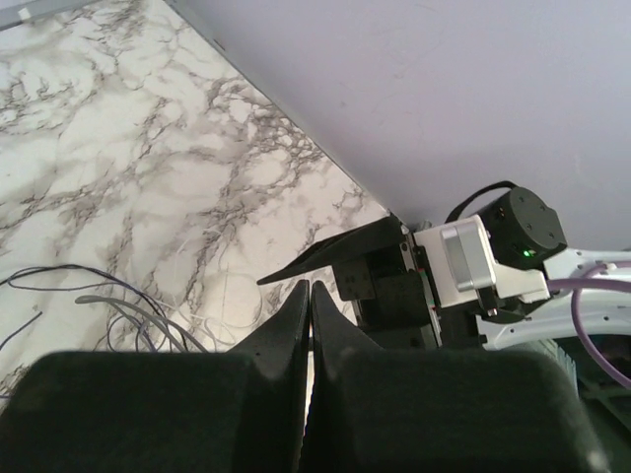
What's the distance to the spot at pixel <394, 331> from the camera position?
1) 16.7 inches
2) 11.5 inches
2
How far is the spot at pixel <145, 415> from where the picture was taken?
1) 1.2 inches
2) 0.5 inches
3) 0.7 inches
4) 0.3 inches
1
Depth of the spot at pixel <350, 250> from the viewer?
1) 18.8 inches
2) 7.7 inches
3) 12.0 inches
4) 29.4 inches
3
